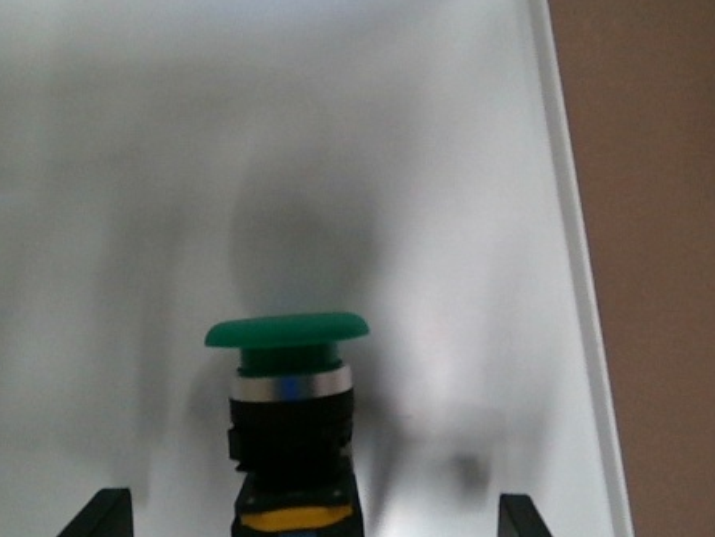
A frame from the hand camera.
What move in the plane at right angles to the fingers makes the tool tip face the green button at 290,378 head-on, in cm? Roughly is fine. Format: JSON Positive means left and up.
=> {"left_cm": 1, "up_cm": 4}
